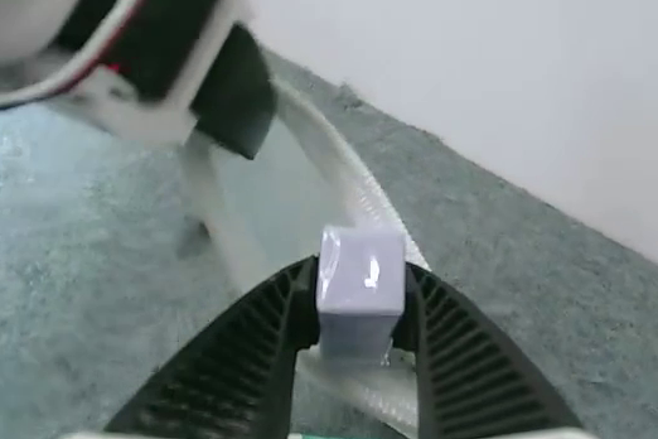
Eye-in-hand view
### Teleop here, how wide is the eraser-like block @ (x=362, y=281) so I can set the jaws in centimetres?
1.7

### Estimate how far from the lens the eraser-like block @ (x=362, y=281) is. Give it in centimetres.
11.4

